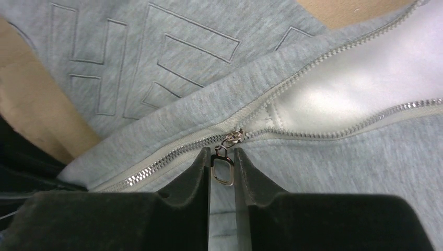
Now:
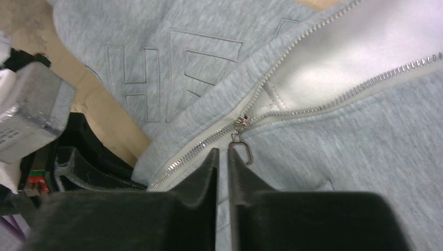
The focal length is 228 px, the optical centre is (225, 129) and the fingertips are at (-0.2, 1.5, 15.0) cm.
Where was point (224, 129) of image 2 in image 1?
[209, 139]
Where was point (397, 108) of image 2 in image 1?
[396, 144]
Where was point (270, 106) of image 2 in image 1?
[266, 121]
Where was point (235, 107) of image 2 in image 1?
[228, 118]
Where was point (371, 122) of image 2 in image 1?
[369, 154]
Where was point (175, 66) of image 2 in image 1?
[147, 51]
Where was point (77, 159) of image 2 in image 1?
out of view
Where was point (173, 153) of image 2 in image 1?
[139, 159]
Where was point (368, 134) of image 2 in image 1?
[361, 165]
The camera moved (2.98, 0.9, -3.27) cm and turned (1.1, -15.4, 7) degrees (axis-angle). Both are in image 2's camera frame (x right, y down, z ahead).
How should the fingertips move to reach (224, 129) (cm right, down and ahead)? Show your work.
Match in image 1: (209, 139)
Lens distortion: small
With the camera's turn undone = (209, 139) rotated by (-1.1, 15.4, -7) degrees = (272, 142)
Shift in x = 272 - 224 = 48 px
Pixels from centre = 272 - 225 = 47 px
Depth = (focal length * move right - pixels from centre * move ahead) / shift = (228 * 2.98 - 47 * (-3.27)) / 48 = (679.44 - (-153.69)) / 48 = 833.13 / 48 = 17.4 cm
Right of the camera = (x - centre x) * depth / focal length = (224 - 225) * 17.4 / 228 = -0.1 cm
Down from the camera = (y - centre y) * depth / focal length = (129 - 129) * 17.4 / 228 = 0.0 cm
Offset = (right, down, depth) - fingertips = (-0.1, 0.0, 17.4) - (-0.2, 1.5, 15.0) = (0.1, -1.5, 2.4) cm
Would the fingertips close on that exact spot? no
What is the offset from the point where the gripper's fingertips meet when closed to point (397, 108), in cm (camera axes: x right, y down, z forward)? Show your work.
Match in image 1: (396, 144)
Lens distortion: small
With the camera's turn undone = (396, 144) rotated by (-1.1, 15.4, -7) degrees = (521, 122)
Shift in x = 521 - 397 = 124 px
Pixels from centre = 521 - 225 = 296 px
Depth = (focal length * move right - pixels from centre * move ahead) / shift = (228 * 2.98 - 296 * (-3.27)) / 124 = (679.44 - (-967.92)) / 124 = 1647.36 / 124 = 13.3 cm
Right of the camera ~ 10.2 cm
Down from the camera ~ -1.2 cm
Offset = (right, down, depth) - fingertips = (10.2, -1.2, 13.3) - (-0.2, 1.5, 15.0) = (10.4, -2.7, -1.7) cm
Would the fingertips close on that exact spot? no
